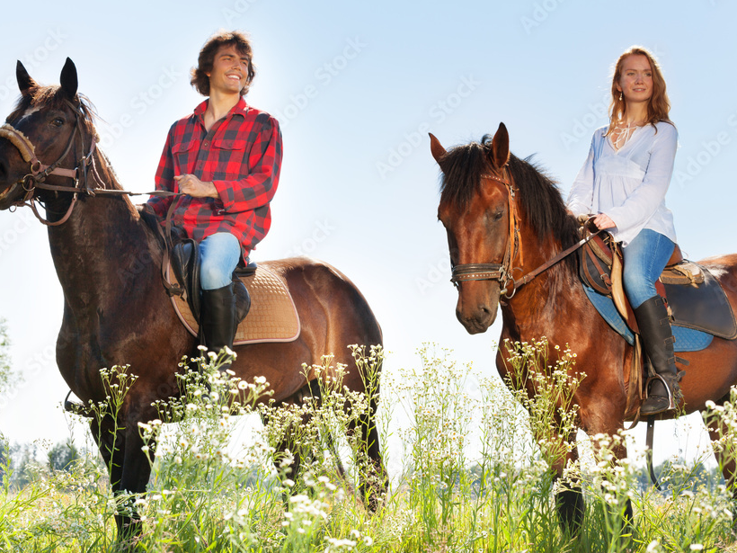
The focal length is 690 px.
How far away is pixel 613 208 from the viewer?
5479 mm

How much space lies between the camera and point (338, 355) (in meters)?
6.89

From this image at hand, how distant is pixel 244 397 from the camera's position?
18.2ft

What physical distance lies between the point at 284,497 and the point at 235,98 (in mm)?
3593

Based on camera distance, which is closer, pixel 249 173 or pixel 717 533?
pixel 717 533

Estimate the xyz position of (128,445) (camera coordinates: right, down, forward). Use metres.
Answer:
(-1.68, 1.18, 4.80)

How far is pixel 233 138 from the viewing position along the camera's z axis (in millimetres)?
6139

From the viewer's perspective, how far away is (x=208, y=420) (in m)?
3.48

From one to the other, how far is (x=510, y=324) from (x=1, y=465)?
3.74 m

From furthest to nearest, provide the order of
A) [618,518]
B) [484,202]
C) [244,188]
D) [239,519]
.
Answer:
[244,188]
[484,202]
[618,518]
[239,519]

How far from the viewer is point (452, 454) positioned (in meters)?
3.93

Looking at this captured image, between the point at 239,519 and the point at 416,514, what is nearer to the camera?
the point at 239,519

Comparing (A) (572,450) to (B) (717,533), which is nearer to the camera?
(B) (717,533)

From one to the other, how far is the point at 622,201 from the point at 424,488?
315cm

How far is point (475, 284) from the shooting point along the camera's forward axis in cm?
471

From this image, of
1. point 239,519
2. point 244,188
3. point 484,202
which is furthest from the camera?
point 244,188

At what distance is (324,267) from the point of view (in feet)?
23.5

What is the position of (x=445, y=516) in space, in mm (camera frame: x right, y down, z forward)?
(424, 1324, 3811)

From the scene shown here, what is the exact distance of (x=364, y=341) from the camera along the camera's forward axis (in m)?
7.12

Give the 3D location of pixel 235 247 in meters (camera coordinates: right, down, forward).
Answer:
(-1.10, -0.24, 5.64)

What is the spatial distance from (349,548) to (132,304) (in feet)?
8.94

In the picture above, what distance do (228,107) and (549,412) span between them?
4.02 meters

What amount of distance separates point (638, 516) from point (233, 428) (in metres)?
2.62
